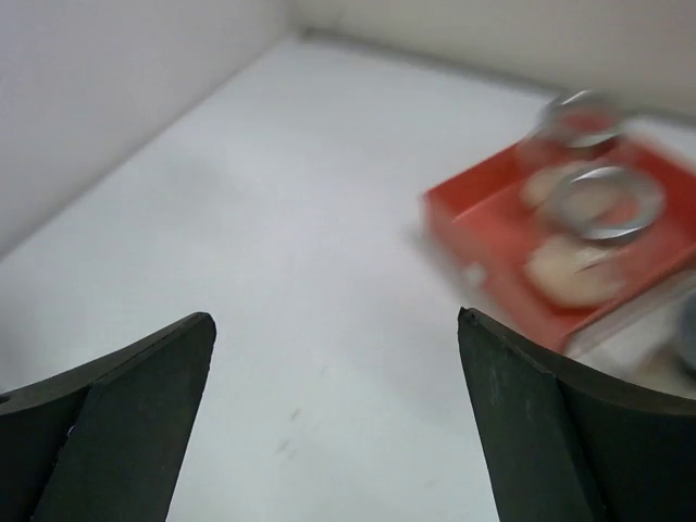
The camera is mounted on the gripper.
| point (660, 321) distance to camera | 13.8 inches |
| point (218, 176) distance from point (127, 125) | 7.9 inches |
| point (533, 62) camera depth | 21.7 inches |
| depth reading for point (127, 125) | 26.8 inches |
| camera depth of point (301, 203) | 21.2 inches |
